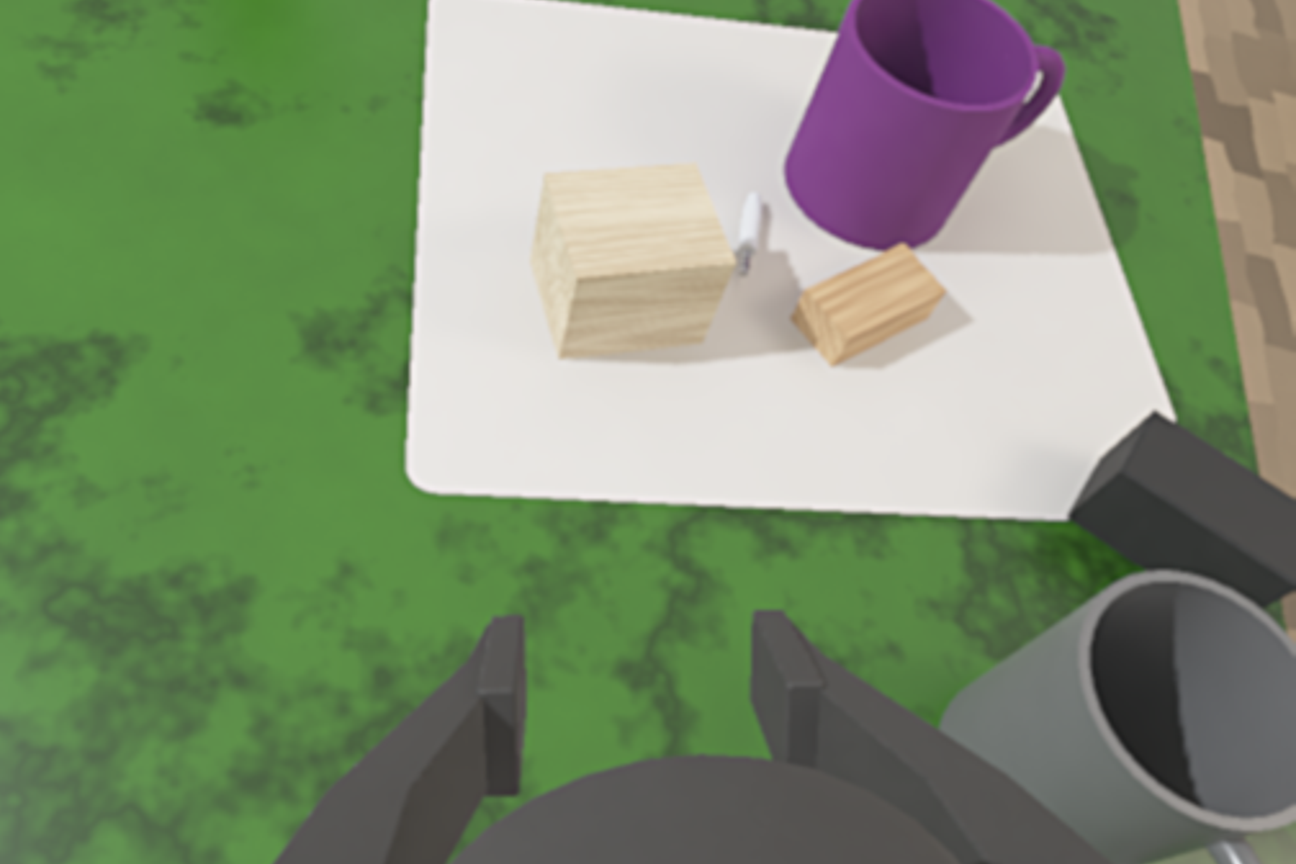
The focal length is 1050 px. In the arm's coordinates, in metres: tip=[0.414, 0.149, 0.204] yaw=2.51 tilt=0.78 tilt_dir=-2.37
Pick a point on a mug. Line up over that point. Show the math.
Mug: at (1168, 711)
Where the gripper would land, going straight down: (527, 850)
Offset right in the picture ≈ 0.207 m
Offset up in the picture ≈ 0.040 m
Picture right, in the arm's axes = (cos(yaw), sin(yaw)) = (cos(2.51), sin(2.51)) = (-0.807, 0.590)
Picture up, in the arm's axes = (-sin(yaw), cos(yaw)) = (-0.590, -0.807)
Move = offset right × picture right + offset up × picture up = 0.207 × (-0.807, 0.590) + 0.040 × (-0.590, -0.807) = (-0.191, 0.090) m
Goal = tip + move = (0.414, 0.149) + (-0.191, 0.090) = (0.223, 0.239) m
Distance to move = √((-0.191)² + 0.090²) = 0.211 m
Lined up already (within 0.02 m)? 0.211 ≥ 0.02, so no
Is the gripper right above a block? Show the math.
Block: at (628, 258)
Where the gripper would land, going straight down: (527, 850)
Offset right in the picture ≈ 0.031 m
Offset up in the picture ≈ 0.198 m
Picture right, in the arm's axes = (cos(yaw), sin(yaw)) = (cos(2.51), sin(2.51)) = (-0.807, 0.590)
Picture up, in the arm's axes = (-sin(yaw), cos(yaw)) = (-0.590, -0.807)
Move = offset right × picture right + offset up × picture up = 0.031 × (-0.807, 0.590) + 0.198 × (-0.590, -0.807) = (-0.142, -0.141) m
Goal = tip + move = (0.414, 0.149) + (-0.142, -0.141) = (0.272, 0.008) m
Distance to move = √((-0.142)² + (-0.141)²) = 0.200 m
Lined up (within 0.02 m)? 0.200 ≥ 0.02, so no
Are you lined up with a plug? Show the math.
Plug: at (749, 232)
Where the gripper would land, going straight down: (527, 850)
Offset right in the picture ≈ 0.095 m
Offset up in the picture ≈ 0.256 m
Picture right, in the arm's axes = (cos(yaw), sin(yaw)) = (cos(2.51), sin(2.51)) = (-0.807, 0.590)
Picture up, in the arm's axes = (-sin(yaw), cos(yaw)) = (-0.590, -0.807)
Move = offset right × picture right + offset up × picture up = 0.095 × (-0.807, 0.590) + 0.256 × (-0.590, -0.807) = (-0.228, -0.151) m
Goal = tip + move = (0.414, 0.149) + (-0.228, -0.151) = (0.186, -0.002) m
Distance to move = √((-0.228)² + (-0.151)²) = 0.273 m
Lined up (within 0.02 m)? 0.273 ≥ 0.02, so no
